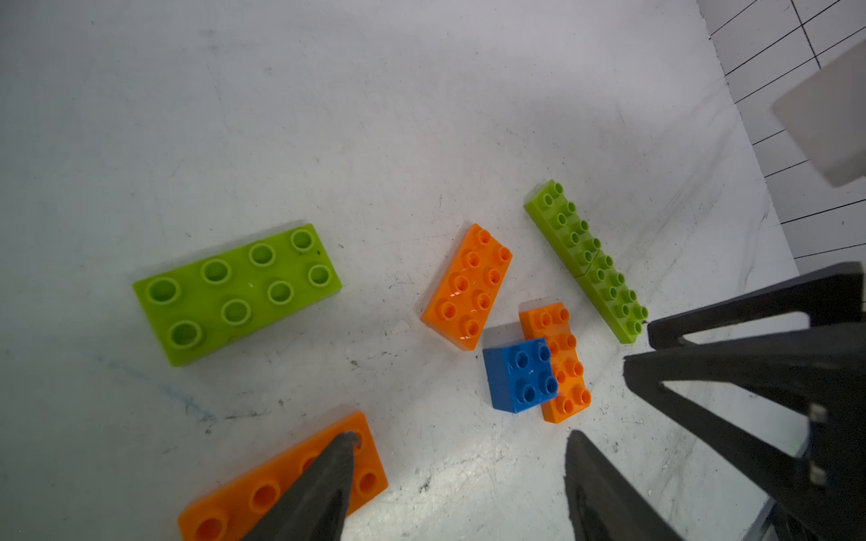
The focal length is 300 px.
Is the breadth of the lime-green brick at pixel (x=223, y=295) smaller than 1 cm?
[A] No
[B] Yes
A
